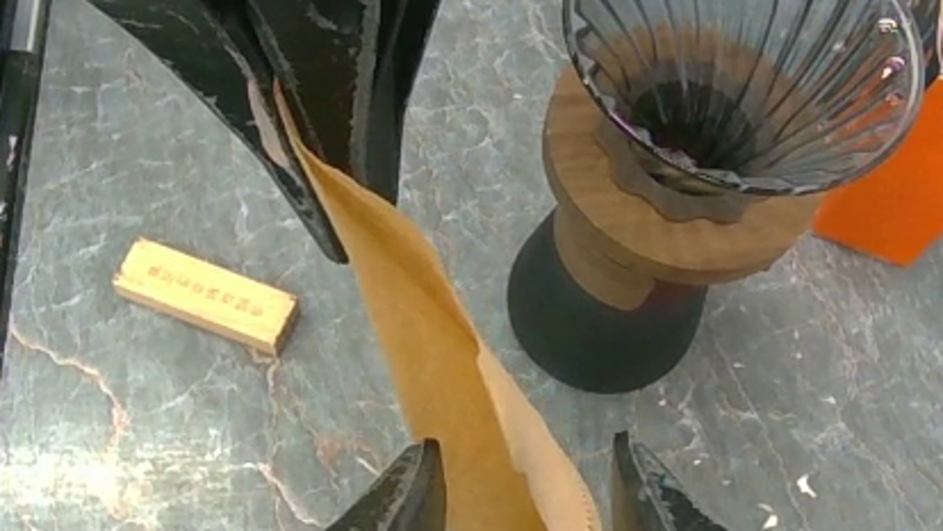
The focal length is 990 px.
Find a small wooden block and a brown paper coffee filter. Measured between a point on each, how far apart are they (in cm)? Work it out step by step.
Small wooden block: at (169, 281), depth ~ 42.4 cm
Brown paper coffee filter: at (518, 495), depth ~ 15.4 cm
Difference in the image plane ~ 16.4 cm
Depth difference = 42.4 - 15.4 = 27.0 cm
Distance = sqrt(difference in the image plane**2 + depth difference**2) = sqrt(16.4**2 + 27.0**2) = 31.6 cm
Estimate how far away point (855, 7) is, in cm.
30.9
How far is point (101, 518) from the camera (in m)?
0.397
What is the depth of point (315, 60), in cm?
14.7
